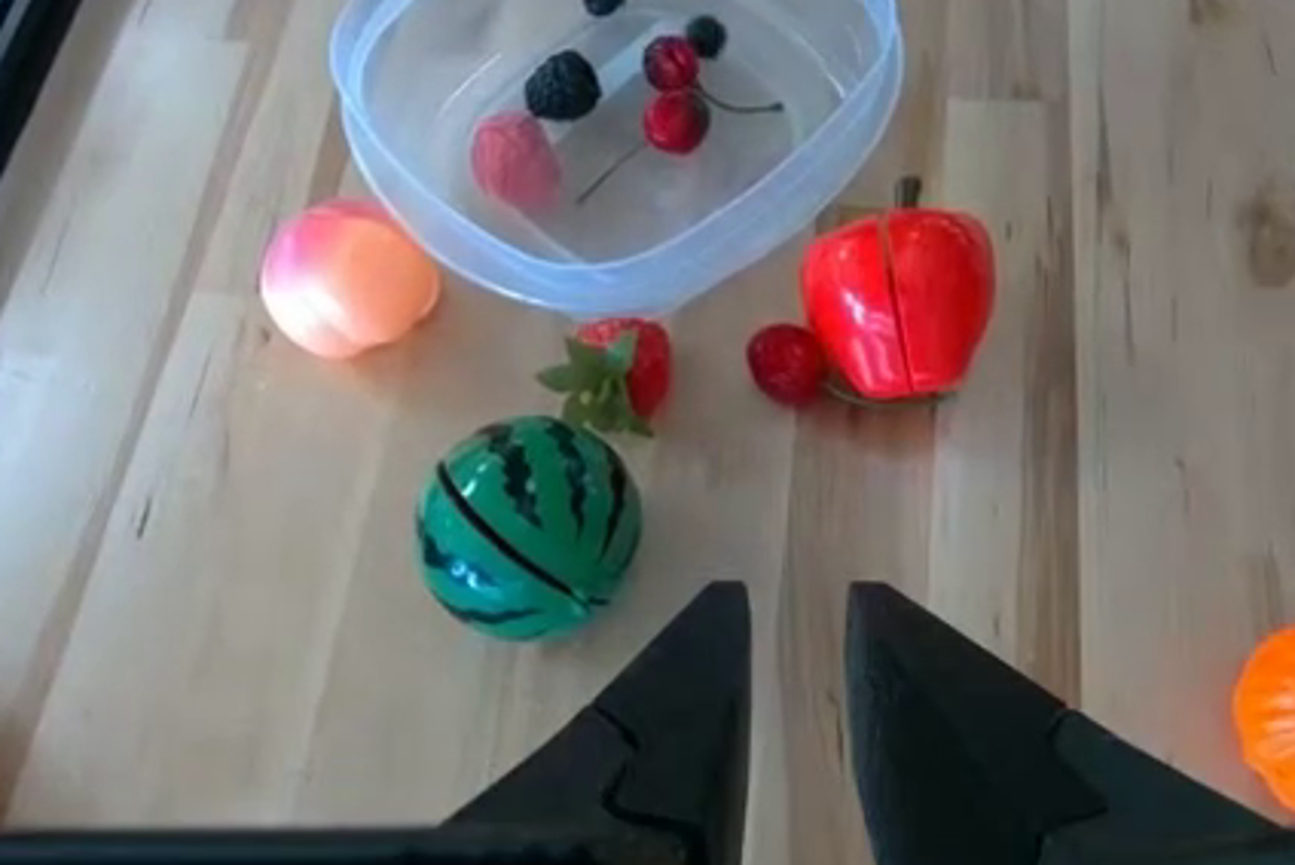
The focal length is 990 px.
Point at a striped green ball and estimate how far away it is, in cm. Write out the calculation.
Position in the image: (529, 524)
Endpoints: (476, 628), (577, 426)
Apparent span = √((577 − 476)² + (628 − 426)²) = 226 px
Physical span ≈ 6.0 cm
Depth = focal length × physical span ÷ apparent span = 990 × 6.0 ÷ 226 = 26.3 cm
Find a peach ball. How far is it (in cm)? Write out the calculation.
Position in the image: (346, 276)
Endpoints: (284, 223), (398, 337)
Apparent span = √((398 − 284)² + (337 − 223)²) = 161 px
Physical span ≈ 4.9 cm
Depth = focal length × physical span ÷ apparent span = 990 × 4.9 ÷ 161 = 30.1 cm
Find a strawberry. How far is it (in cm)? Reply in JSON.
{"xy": [618, 371], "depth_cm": 30.0}
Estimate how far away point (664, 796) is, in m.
0.061
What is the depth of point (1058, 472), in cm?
30.3
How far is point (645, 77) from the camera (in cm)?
36.8
